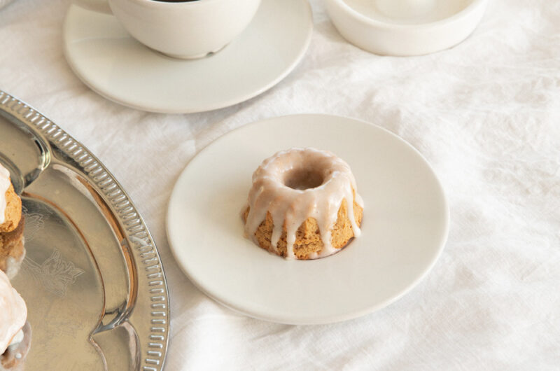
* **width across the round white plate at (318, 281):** 16.8 centimeters.
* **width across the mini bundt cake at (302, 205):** 7.0 centimeters.
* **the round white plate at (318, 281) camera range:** 57.1 centimeters.
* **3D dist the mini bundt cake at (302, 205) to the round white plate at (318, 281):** 4.5 centimeters.
